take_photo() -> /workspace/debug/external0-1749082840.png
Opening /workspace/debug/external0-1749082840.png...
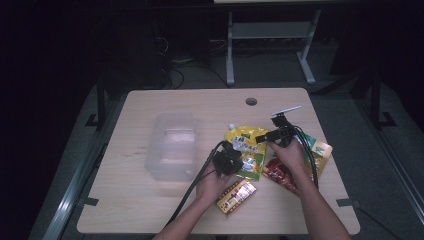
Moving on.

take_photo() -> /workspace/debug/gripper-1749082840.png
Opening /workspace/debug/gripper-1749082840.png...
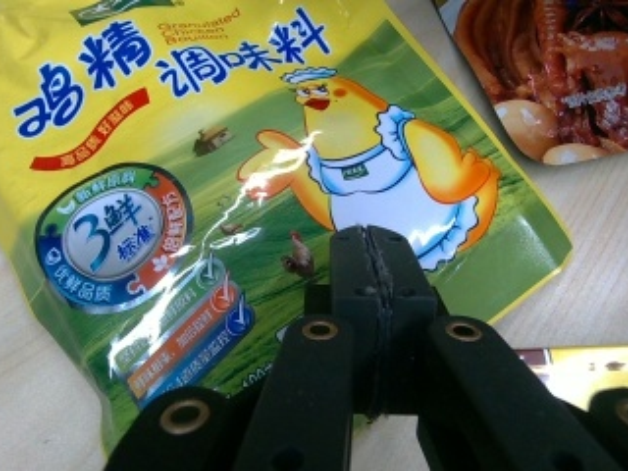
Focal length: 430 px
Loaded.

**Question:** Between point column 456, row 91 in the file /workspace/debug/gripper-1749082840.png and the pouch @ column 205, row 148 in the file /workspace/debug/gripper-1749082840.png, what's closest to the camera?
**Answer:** The pouch @ column 205, row 148 in the file /workspace/debug/gripper-1749082840.png is in front.

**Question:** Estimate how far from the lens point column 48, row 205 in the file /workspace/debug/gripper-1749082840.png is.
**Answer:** Somewhere near 118 millimetres.

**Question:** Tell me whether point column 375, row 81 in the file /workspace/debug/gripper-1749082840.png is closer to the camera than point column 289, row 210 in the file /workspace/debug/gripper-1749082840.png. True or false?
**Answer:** False

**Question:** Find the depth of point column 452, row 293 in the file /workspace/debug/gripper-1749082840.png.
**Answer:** Point column 452, row 293 in the file /workspace/debug/gripper-1749082840.png sits about 112 millimetres away.

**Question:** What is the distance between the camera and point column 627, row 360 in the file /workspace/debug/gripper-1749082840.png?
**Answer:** Looks like 98 millimetres.

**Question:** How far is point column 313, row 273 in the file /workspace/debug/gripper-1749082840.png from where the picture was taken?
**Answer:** 107 millimetres or so.

